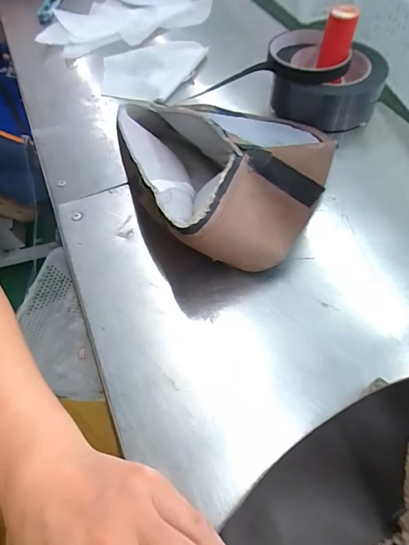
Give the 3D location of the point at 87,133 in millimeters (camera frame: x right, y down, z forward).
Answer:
(-140, -167, 422)

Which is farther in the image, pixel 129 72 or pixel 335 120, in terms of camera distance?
pixel 129 72

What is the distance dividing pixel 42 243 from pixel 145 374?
3.540ft

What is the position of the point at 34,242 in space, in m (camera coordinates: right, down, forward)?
(-0.571, -0.101, 1.183)

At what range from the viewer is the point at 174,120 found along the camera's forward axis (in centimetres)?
28.5

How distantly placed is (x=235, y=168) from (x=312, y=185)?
2.45 inches

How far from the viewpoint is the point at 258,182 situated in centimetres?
28.2

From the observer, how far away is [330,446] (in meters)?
0.203

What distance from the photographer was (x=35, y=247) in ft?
3.778

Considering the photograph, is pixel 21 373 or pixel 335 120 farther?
pixel 335 120

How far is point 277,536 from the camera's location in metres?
0.188

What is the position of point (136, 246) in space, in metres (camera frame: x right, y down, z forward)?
(-0.062, -0.024, 0.321)

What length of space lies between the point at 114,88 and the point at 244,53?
0.197 metres

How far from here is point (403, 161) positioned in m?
0.415

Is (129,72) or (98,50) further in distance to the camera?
(98,50)

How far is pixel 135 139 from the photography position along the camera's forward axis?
29.1 cm

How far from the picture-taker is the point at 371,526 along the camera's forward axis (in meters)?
0.182

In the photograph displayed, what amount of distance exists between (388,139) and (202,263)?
27.0 centimetres

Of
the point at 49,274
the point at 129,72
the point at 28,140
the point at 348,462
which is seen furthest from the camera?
the point at 49,274

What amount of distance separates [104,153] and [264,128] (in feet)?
0.609

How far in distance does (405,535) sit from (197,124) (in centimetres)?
27.9

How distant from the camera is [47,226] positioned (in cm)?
117.1

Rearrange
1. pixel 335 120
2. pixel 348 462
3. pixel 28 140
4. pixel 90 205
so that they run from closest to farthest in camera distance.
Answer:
1. pixel 348 462
2. pixel 90 205
3. pixel 335 120
4. pixel 28 140
